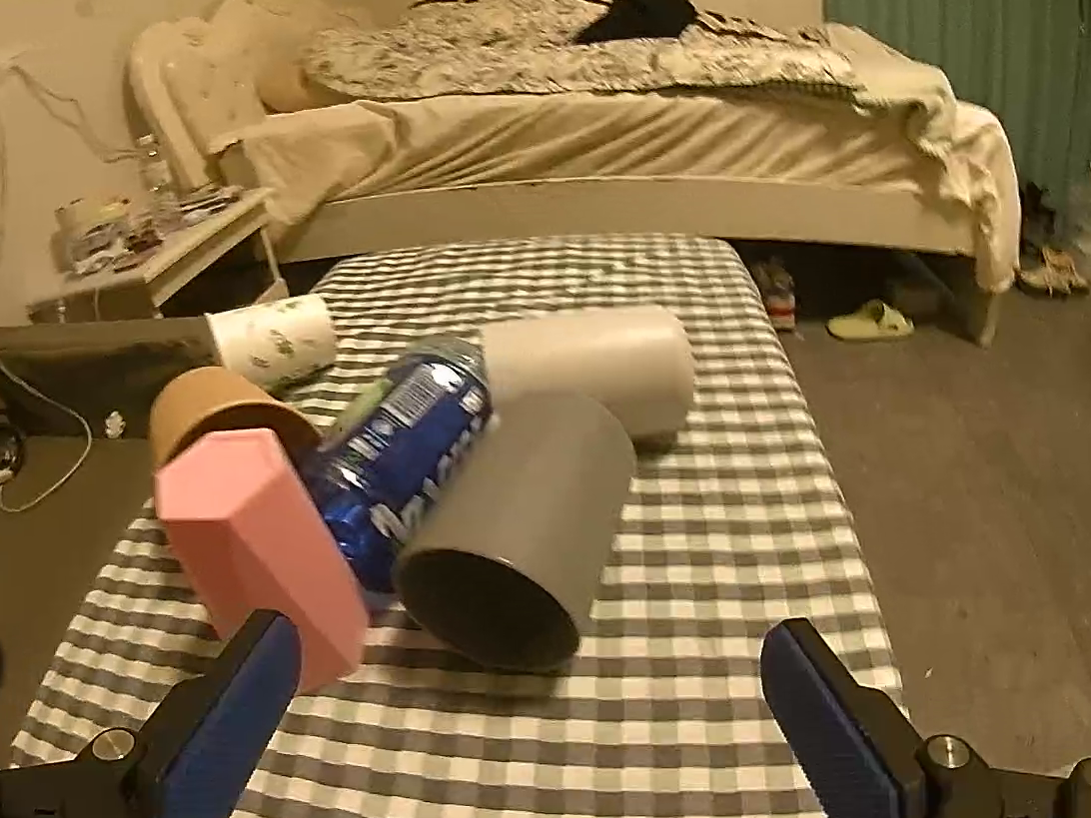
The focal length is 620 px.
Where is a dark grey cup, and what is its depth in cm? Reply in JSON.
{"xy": [520, 526], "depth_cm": 20.0}
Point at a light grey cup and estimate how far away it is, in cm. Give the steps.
Position in the image: (604, 367)
Edges: (488, 380), (696, 373)
Apparent span = √((696 - 488)² + (380 - 373)²) = 208 px
Real span ≈ 10.2 cm
Depth = focal length × real span / apparent span = 620 × 10.2 / 208 = 30.4 cm
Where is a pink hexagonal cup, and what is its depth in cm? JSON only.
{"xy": [265, 556], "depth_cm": 18.8}
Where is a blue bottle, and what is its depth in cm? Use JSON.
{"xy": [415, 456], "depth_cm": 24.9}
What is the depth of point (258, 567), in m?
0.19
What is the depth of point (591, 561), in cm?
21.4
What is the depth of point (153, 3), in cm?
108.5
